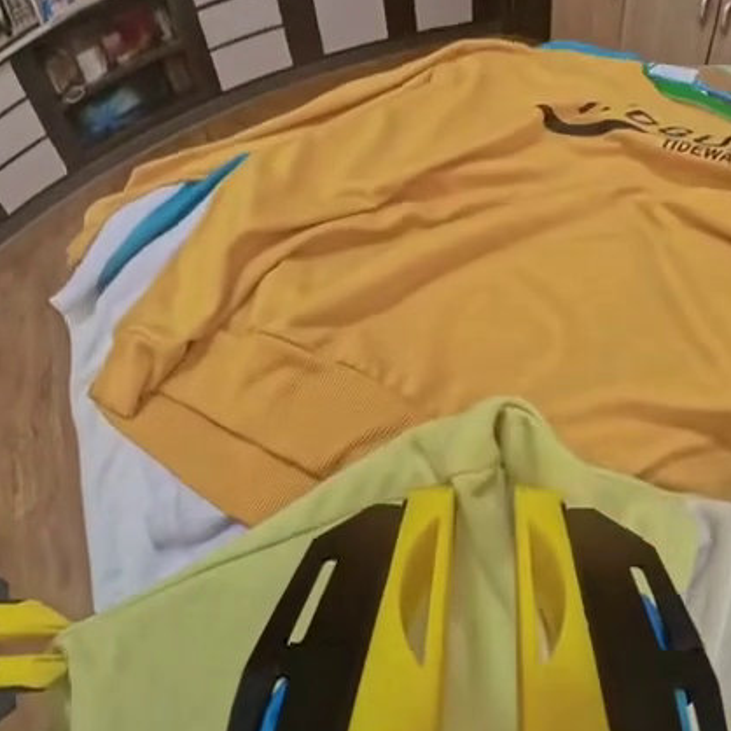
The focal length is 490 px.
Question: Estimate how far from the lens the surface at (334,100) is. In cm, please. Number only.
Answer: 51.4

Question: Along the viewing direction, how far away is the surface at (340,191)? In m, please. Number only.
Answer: 0.387

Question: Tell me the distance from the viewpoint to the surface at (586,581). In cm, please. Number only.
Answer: 7.6

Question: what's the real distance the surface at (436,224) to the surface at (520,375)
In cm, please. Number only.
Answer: 17.6

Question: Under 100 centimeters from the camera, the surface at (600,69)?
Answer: Yes.

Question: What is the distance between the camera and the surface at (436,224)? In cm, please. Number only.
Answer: 37.3

